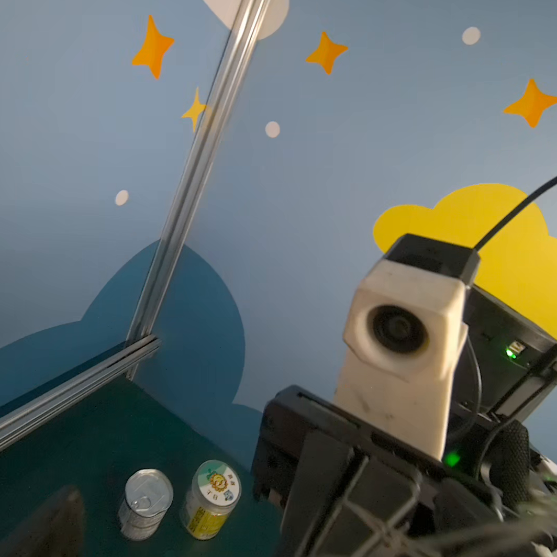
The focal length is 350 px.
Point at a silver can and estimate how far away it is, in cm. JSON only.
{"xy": [146, 503], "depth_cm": 52.7}
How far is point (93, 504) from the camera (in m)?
0.540
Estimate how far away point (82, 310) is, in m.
0.571
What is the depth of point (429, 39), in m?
0.499
